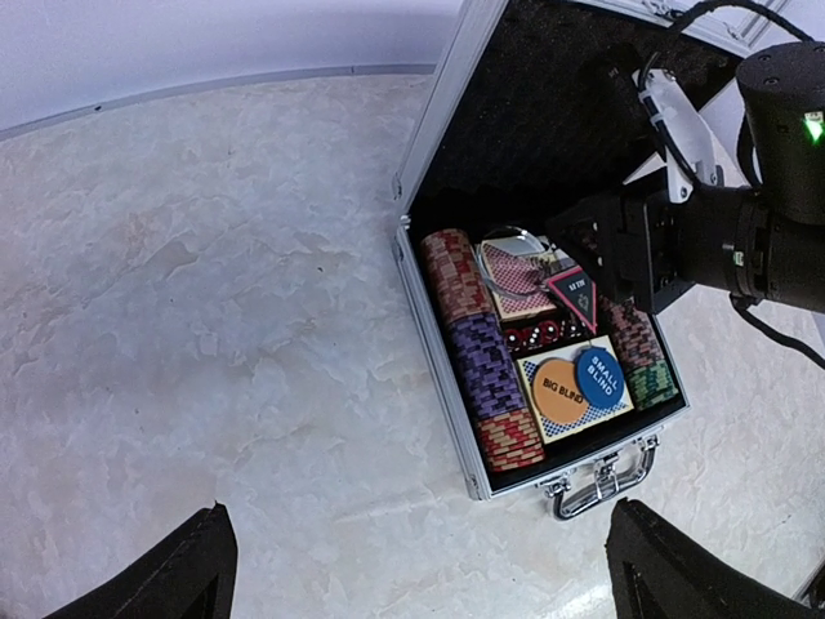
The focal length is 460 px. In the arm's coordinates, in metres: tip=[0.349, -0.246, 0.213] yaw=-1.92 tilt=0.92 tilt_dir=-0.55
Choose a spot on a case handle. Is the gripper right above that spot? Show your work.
Case handle: at (609, 482)
Spot straight below the gripper: (340, 518)
Error right in the picture ≈ 0.206 m
Error up in the picture ≈ 0.016 m
Picture right, in the arm's axes = (cos(yaw), sin(yaw)) = (cos(-1.92), sin(-1.92)) = (-0.342, -0.940)
Picture up, in the arm's axes = (-sin(yaw), cos(yaw)) = (0.940, -0.342)
Move = error right × picture right + error up × picture up = 0.206 × (-0.342, -0.940) + 0.016 × (0.940, -0.342) = (-0.055, -0.199) m
Goal = tip + move = (0.349, -0.246) + (-0.055, -0.199) = (0.294, -0.445) m
Distance to move = √((-0.055)² + (-0.199)²) = 0.206 m
Lined up (within 0.02 m)? 0.206 ≥ 0.02, so no
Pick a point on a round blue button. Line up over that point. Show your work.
Round blue button: at (600, 379)
Spot straight below the gripper: (340, 518)
Error right in the picture ≈ 0.192 m
Error up in the picture ≈ 0.095 m
Picture right, in the arm's axes = (cos(yaw), sin(yaw)) = (cos(-1.92), sin(-1.92)) = (-0.342, -0.940)
Picture up, in the arm's axes = (-sin(yaw), cos(yaw)) = (0.940, -0.342)
Move = error right × picture right + error up × picture up = 0.192 × (-0.342, -0.940) + 0.095 × (0.940, -0.342) = (0.024, -0.213) m
Goal = tip + move = (0.349, -0.246) + (0.024, -0.213) = (0.373, -0.459) m
Distance to move = √(0.024² + (-0.213)²) = 0.214 m
Lined up before the move (within 0.02 m)? 0.214 ≥ 0.02, so no
